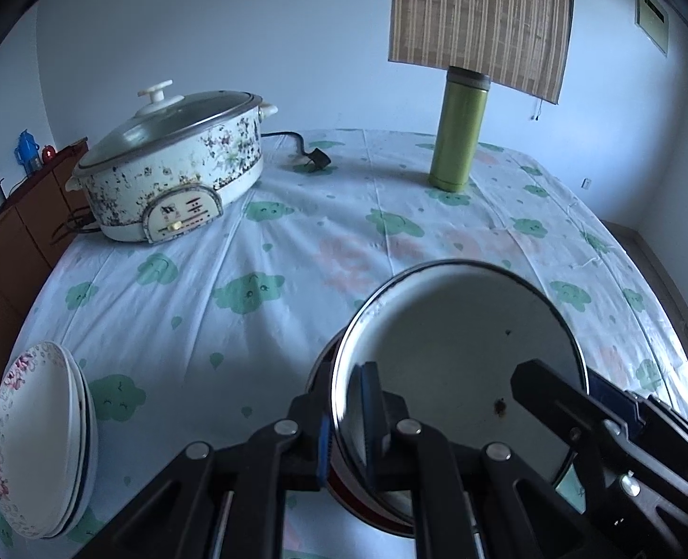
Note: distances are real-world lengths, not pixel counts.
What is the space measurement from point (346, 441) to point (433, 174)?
0.397 meters

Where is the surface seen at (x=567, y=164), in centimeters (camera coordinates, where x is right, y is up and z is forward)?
(167.7, 91.3, 156.7)

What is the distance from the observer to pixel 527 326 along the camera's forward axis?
0.375ft

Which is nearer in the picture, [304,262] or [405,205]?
[304,262]

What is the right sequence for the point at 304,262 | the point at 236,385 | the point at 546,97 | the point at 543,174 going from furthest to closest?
the point at 546,97, the point at 543,174, the point at 304,262, the point at 236,385

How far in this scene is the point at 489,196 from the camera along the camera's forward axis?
39.3cm

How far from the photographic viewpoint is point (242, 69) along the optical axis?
1.253 metres

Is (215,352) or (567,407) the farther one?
(215,352)

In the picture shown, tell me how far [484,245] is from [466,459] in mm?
289

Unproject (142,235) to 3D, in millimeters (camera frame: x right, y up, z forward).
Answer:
(-238, 56, 280)

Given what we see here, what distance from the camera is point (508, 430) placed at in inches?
4.19

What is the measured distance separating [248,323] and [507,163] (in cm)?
60.0

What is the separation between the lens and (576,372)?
0.090m

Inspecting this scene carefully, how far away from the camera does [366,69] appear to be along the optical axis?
51.53 inches

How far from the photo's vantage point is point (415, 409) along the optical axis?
0.403 feet

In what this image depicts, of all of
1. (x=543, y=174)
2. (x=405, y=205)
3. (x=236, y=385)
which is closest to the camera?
(x=236, y=385)

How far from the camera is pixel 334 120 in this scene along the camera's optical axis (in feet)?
5.031

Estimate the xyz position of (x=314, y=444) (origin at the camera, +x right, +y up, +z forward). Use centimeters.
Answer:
(-0.9, -4.6, 7.1)

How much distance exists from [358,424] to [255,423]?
9.9cm

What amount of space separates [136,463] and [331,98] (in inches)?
69.17

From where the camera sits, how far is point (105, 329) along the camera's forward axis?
0.693 feet

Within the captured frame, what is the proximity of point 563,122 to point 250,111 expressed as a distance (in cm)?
215.8
